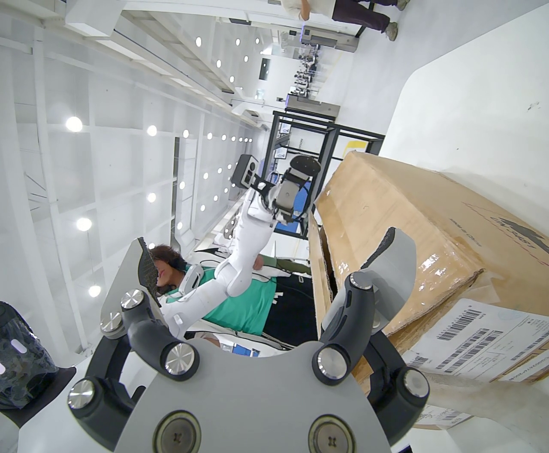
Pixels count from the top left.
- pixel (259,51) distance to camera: 510.0 cm
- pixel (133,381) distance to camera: 37.4 cm
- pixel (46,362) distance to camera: 40.8 cm
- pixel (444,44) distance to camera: 125.3 cm
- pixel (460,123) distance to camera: 30.4 cm
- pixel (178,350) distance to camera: 6.1 cm
